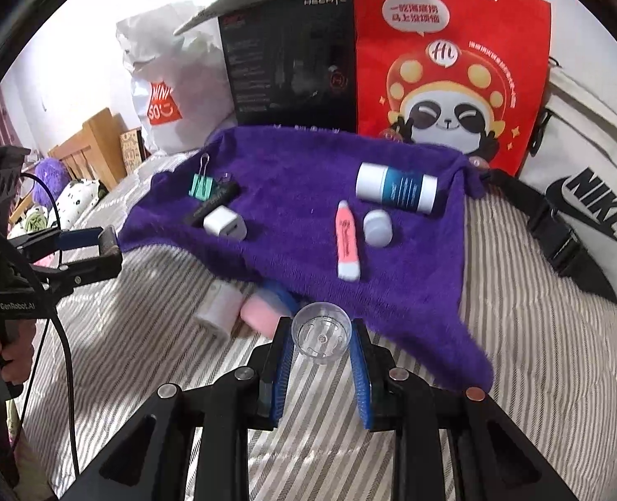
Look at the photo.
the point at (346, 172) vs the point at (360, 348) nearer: The point at (360, 348)
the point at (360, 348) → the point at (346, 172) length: 23.2 cm
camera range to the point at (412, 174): 21.4 cm
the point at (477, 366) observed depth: 11.2 cm
